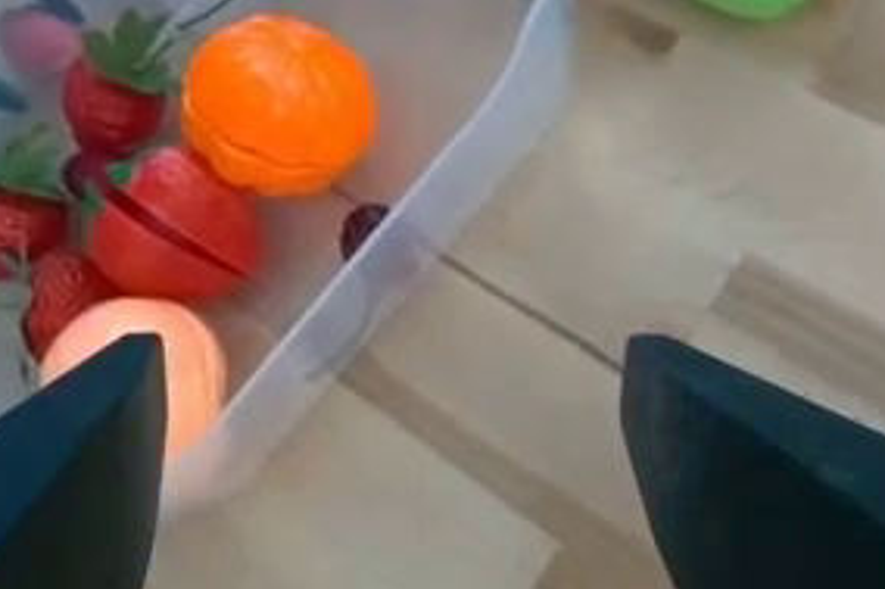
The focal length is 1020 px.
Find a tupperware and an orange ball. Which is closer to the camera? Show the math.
Tupperware: pixel (456, 57), depth ≈ 29.6 cm
Orange ball: pixel (275, 104), depth ≈ 25.9 cm
Comparison: 25.9 < 29.6
Answer: orange ball
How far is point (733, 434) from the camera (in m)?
0.09
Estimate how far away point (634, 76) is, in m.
0.28
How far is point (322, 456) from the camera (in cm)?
28.1
